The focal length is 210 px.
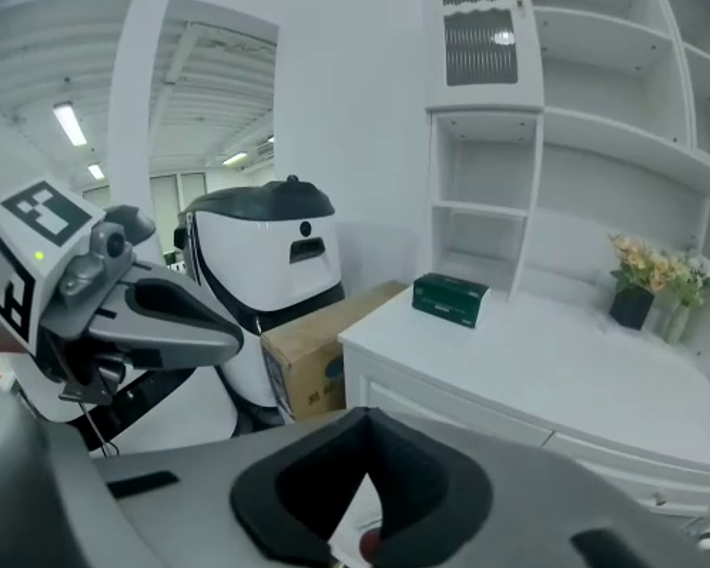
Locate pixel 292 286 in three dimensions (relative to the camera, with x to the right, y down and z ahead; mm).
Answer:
(-219, 6, 749)

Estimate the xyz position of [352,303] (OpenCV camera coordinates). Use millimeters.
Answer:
(-8, 66, 737)

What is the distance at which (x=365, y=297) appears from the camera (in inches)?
31.09

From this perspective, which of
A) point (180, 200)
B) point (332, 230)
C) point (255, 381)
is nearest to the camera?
point (255, 381)

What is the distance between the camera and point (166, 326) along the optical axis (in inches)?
4.46

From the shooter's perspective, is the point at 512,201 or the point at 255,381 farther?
the point at 255,381

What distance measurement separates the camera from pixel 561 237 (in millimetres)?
547

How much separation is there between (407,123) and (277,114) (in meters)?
1.035

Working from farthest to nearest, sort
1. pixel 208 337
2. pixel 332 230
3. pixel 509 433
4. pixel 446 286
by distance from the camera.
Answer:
pixel 332 230, pixel 446 286, pixel 509 433, pixel 208 337

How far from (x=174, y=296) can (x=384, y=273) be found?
3.105ft

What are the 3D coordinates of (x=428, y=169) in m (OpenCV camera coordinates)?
(0.205, -0.330, 0.561)

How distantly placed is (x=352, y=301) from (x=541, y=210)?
2.388 feet

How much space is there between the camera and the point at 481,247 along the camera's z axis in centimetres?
72.8

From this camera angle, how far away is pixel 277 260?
689mm

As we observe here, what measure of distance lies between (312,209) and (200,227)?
0.402 m

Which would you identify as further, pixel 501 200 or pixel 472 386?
pixel 501 200

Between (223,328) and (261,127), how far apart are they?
15.670 feet

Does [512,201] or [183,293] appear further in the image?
[512,201]

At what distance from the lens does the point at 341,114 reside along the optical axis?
954 millimetres

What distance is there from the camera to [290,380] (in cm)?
46.9

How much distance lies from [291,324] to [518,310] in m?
0.639

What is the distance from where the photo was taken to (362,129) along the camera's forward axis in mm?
905

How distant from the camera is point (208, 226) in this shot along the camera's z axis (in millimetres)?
629
